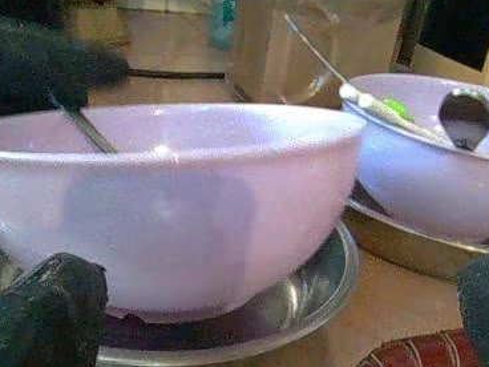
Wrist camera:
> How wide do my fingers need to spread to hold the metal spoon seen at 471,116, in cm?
The metal spoon seen at 471,116: about 2.4 cm.
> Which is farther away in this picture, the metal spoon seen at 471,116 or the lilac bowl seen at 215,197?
the metal spoon
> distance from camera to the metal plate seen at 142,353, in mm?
154 mm or so.
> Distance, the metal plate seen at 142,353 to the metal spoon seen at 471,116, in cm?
Estimated: 15.7 cm.
